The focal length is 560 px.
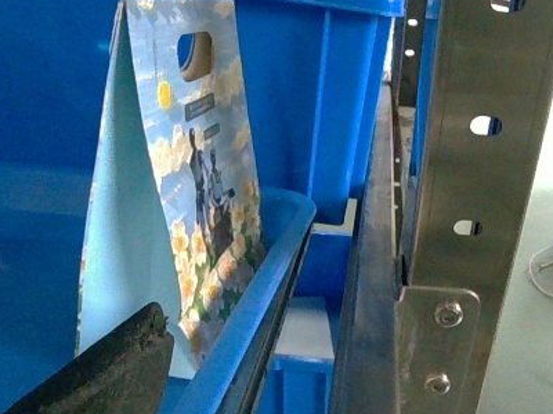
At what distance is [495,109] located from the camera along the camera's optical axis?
21.2 centimetres

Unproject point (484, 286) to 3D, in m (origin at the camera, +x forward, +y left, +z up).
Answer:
(0.255, -0.098, -0.038)

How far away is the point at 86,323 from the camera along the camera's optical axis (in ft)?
0.78

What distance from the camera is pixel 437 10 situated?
20.5cm

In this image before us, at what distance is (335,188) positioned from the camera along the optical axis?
40.9 centimetres

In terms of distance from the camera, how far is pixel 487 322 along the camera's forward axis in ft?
0.86

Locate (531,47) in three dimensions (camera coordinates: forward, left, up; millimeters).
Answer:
(198, -95, 60)

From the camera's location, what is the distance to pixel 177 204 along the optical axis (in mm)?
230

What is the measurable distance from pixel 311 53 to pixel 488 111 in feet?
0.58

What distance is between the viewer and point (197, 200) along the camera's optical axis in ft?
0.83

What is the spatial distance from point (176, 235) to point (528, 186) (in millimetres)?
148

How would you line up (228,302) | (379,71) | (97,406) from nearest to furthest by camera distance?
1. (97,406)
2. (228,302)
3. (379,71)

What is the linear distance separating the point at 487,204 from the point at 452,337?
2.95 inches

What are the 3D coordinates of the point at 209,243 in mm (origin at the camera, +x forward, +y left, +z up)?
(268, 31, -17)

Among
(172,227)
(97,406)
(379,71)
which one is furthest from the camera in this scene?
(379,71)

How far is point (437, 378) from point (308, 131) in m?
0.19

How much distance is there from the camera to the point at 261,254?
337mm

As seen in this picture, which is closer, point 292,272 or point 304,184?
point 292,272

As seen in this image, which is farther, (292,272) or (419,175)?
(292,272)

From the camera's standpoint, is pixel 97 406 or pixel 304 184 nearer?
pixel 97 406

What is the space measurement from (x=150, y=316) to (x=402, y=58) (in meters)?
0.75

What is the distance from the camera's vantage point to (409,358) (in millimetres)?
280

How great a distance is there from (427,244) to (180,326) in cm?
11.3
